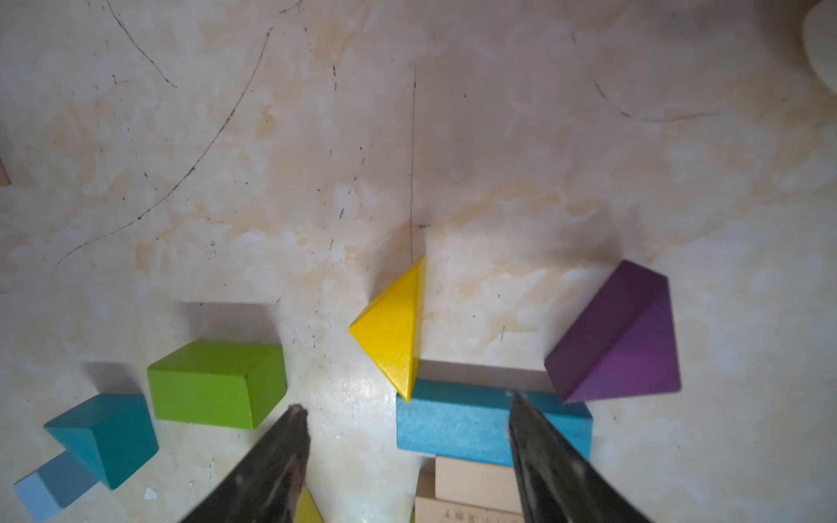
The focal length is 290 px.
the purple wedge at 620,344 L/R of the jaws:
right
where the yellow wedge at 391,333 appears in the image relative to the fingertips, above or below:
above
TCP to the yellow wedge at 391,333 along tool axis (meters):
0.036
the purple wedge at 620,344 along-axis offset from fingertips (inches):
0.9
